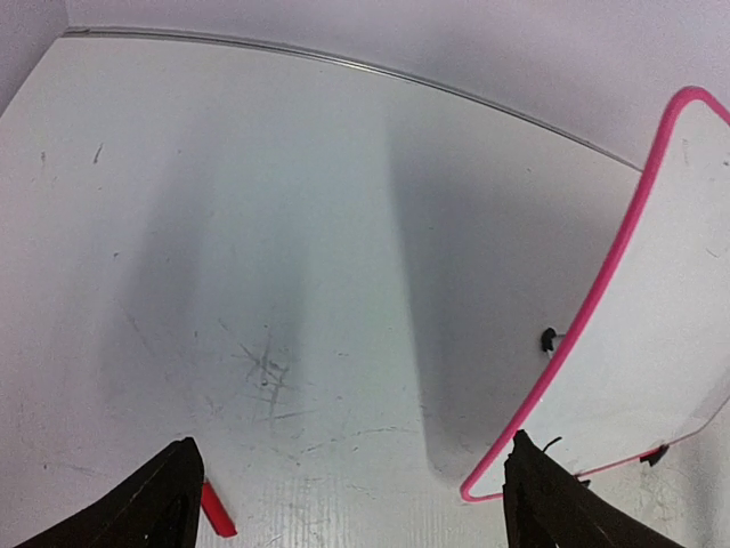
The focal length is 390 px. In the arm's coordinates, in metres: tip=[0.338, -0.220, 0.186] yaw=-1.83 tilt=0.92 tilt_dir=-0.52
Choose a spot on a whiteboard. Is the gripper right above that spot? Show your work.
Whiteboard: at (634, 379)
Spot straight below the gripper: (273, 442)
Offset right in the image ≈ 0.214 m
Offset up in the image ≈ 0.026 m
Image right, in the arm's axes = (cos(yaw), sin(yaw)) = (cos(-1.83), sin(-1.83)) = (-0.256, -0.967)
Image up, in the arm's axes = (-sin(yaw), cos(yaw)) = (0.967, -0.256)
Move = offset right × image right + offset up × image up = 0.214 × (-0.256, -0.967) + 0.026 × (0.967, -0.256) = (-0.030, -0.214) m
Target = tip + move = (0.338, -0.220) + (-0.030, -0.214) = (0.308, -0.434) m
Distance to move = √((-0.030)² + (-0.214)²) = 0.216 m
Lined up (within 0.02 m)? 0.216 ≥ 0.02, so no
